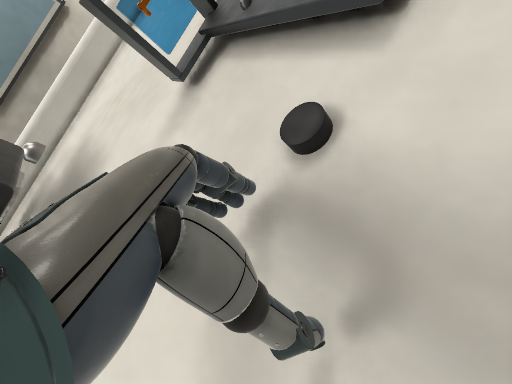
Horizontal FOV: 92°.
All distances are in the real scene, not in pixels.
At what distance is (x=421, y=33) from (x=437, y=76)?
0.050 metres

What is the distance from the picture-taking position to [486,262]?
12.4cm

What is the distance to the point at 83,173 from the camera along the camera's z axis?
2.231 ft

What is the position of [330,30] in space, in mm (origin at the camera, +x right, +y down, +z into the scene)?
(82, -177, 270)

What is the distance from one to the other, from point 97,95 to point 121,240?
1.234m

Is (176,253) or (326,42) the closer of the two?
(176,253)

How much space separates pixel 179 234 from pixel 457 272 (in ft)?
0.468

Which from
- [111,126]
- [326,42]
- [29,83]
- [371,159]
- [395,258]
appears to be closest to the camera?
[395,258]

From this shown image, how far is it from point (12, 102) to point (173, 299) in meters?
7.577

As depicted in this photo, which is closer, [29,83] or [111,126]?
[111,126]

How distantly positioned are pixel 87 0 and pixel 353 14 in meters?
0.331

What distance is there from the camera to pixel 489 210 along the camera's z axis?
0.131 metres

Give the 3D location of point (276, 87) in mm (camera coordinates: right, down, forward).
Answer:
(24, -123, 290)

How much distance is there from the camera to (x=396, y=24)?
0.218 metres

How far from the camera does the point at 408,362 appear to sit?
0.128 m

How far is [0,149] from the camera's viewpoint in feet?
2.179

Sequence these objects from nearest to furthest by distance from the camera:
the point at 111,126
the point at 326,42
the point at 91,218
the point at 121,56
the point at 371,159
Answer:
the point at 91,218, the point at 371,159, the point at 326,42, the point at 111,126, the point at 121,56

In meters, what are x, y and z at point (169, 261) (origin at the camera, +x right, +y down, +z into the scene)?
(-0.027, 0.022, 0.077)

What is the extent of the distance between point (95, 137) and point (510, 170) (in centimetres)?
90.4

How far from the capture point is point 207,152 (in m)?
0.328

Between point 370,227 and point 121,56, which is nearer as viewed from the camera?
point 370,227

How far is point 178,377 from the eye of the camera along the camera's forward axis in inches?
8.42

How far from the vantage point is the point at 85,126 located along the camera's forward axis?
931 millimetres
